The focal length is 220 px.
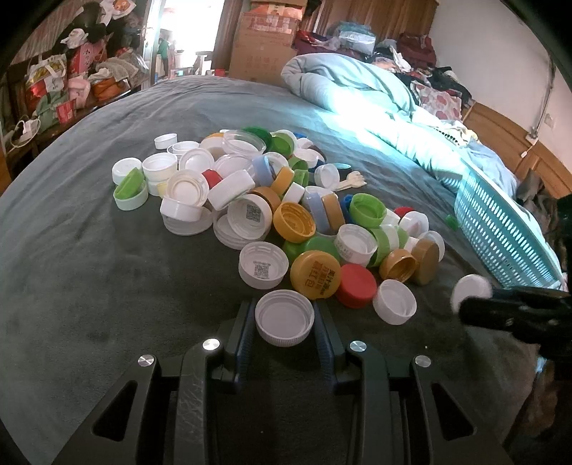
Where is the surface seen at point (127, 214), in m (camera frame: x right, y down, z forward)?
(-0.129, -0.026, 0.147)

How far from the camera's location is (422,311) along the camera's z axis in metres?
0.145

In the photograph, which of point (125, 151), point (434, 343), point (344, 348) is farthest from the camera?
point (125, 151)

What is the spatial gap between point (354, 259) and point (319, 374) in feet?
0.259

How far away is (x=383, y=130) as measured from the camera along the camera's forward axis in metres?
0.559

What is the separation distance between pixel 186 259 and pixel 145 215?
2.36 inches

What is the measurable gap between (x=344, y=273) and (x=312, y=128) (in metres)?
0.408

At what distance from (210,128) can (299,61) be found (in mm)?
701

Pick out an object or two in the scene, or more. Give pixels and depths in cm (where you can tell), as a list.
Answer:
- white cap [284, 321]: 10.7 cm
- wooden fork [353, 180]: 26.4 cm
- turquoise perforated basket [500, 228]
- bunched duvet [358, 86]: 73.4 cm

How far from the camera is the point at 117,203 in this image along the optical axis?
14.3cm

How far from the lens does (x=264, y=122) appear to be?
38.2cm

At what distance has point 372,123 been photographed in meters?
0.574

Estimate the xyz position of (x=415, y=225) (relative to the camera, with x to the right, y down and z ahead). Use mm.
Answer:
(124, -19, 177)

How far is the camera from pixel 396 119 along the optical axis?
1.814 feet

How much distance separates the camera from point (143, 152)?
0.218 meters

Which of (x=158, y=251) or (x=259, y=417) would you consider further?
(x=158, y=251)

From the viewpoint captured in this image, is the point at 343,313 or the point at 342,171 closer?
the point at 343,313

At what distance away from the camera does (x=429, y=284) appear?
0.170 meters
